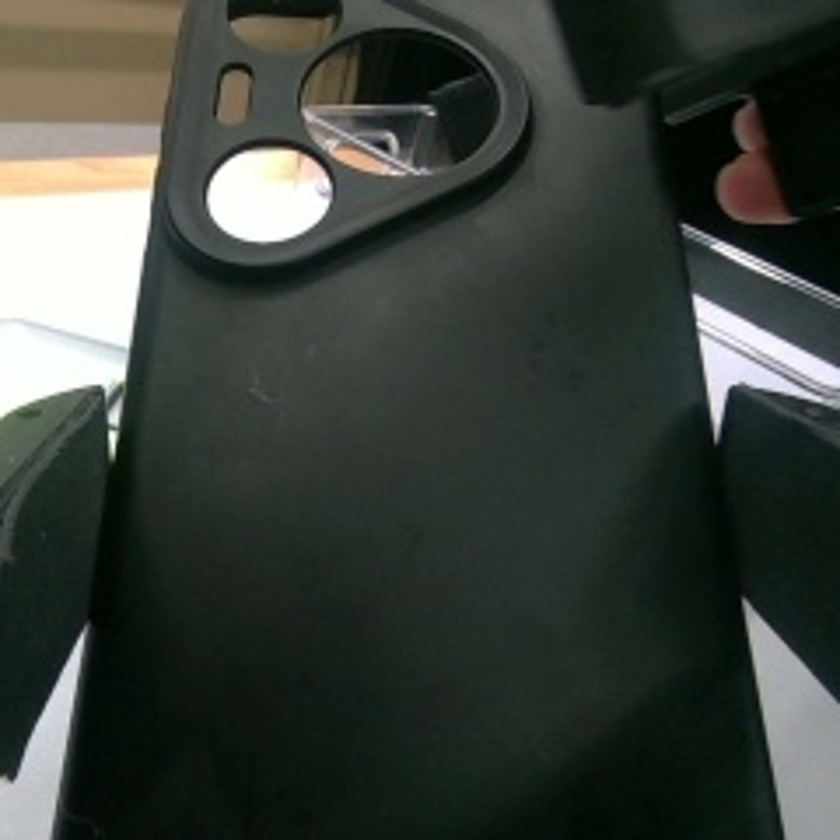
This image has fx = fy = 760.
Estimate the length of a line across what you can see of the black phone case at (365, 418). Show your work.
Physical span ≈ 6.6 cm
Opposite edges: (123, 417), (707, 420)
Span in pixels = √((707 - 123)² + (420 - 417)²) = 584 px
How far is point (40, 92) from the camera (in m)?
1.350
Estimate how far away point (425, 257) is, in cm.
9.3
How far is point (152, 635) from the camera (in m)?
0.076
